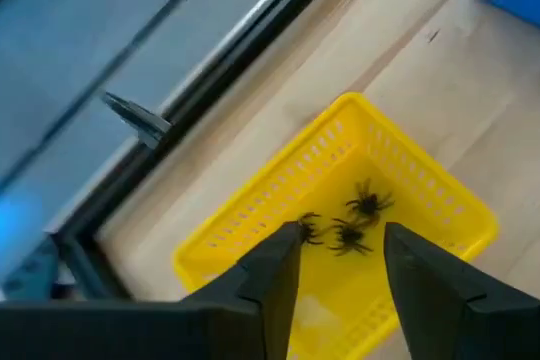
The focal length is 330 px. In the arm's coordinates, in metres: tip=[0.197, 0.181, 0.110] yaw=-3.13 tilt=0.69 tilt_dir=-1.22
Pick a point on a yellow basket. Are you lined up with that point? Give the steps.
Yellow basket: pixel (350, 148)
Where the gripper would land if lowered straight down: (378, 259)
Gap right in the picture ≈ -0.014 m
Gap up in the picture ≈ 0.077 m
Picture right, in the arm's axes = (cos(yaw), sin(yaw)) = (cos(-3.13), sin(-3.13)) = (-1.000, -0.012)
Picture up, in the arm's axes = (-sin(yaw), cos(yaw)) = (0.012, -1.000)
Move = gap right · picture right + gap up · picture up = -0.014 · (-1.000, -0.012) + 0.077 · (0.012, -1.000) = (0.015, -0.077) m
Target = tip + move = (0.197, 0.181) + (0.015, -0.077) = (0.212, 0.104) m
Distance to move = √(0.015² + (-0.077)²) = 0.078 m
Lined up (within 0.02 m)? 0.078 ≥ 0.02, so no
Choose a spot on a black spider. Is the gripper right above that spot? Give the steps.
Black spider: pixel (308, 233)
Where the gripper would land if lowered straight down: (378, 259)
Gap right in the picture ≈ -0.049 m
Gap up in the picture ≈ 0.020 m
Picture right, in the arm's axes = (cos(yaw), sin(yaw)) = (cos(-3.13), sin(-3.13)) = (-1.000, -0.012)
Picture up, in the arm's axes = (-sin(yaw), cos(yaw)) = (0.012, -1.000)
Move = gap right · picture right + gap up · picture up = -0.049 · (-1.000, -0.012) + 0.020 · (0.012, -1.000) = (0.049, -0.019) m
Target = tip + move = (0.197, 0.181) + (0.049, -0.019) = (0.246, 0.162) m
Distance to move = √(0.049² + (-0.019)²) = 0.053 m
Lined up (within 0.02 m)? 0.053 ≥ 0.02, so no
